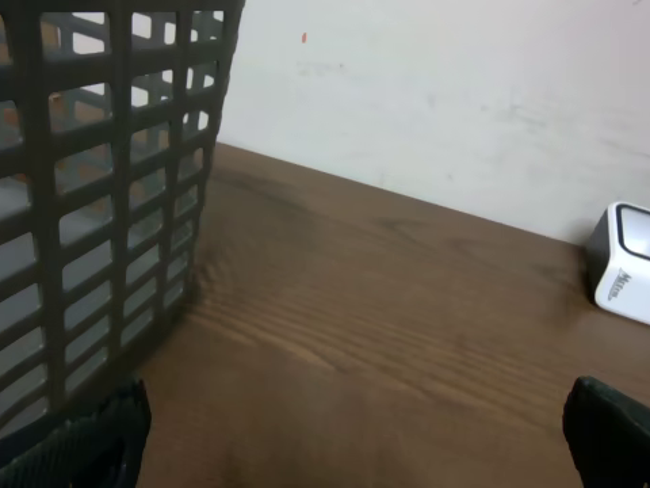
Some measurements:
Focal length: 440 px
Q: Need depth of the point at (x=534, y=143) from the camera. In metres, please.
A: 0.545 m.
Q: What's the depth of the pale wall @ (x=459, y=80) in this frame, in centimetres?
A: 53.2 cm.
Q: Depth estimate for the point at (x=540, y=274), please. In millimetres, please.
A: 496 mm.
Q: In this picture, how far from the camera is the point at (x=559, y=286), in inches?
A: 18.9 in.
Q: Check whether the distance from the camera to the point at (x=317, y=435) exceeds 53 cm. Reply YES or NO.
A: NO.
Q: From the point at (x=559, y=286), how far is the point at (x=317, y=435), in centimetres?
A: 34.8 cm.
